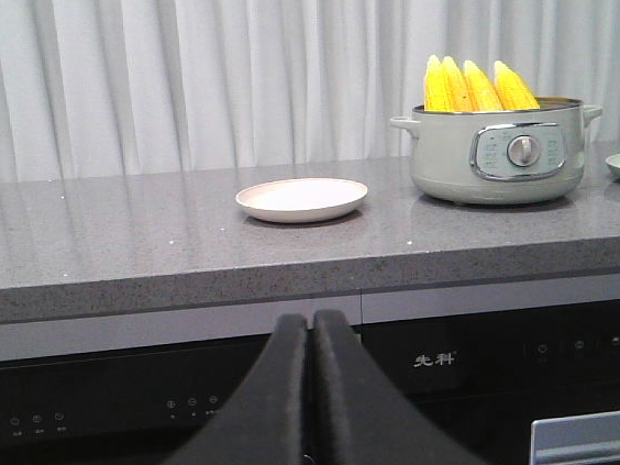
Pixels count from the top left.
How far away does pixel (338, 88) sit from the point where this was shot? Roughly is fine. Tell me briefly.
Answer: Looks like 47 in.
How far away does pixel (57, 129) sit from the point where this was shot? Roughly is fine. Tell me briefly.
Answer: Looks like 46 in.
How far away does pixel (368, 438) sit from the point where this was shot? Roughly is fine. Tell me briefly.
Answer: Looks like 3 in.
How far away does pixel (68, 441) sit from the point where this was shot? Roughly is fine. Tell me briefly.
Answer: Looks like 26 in.
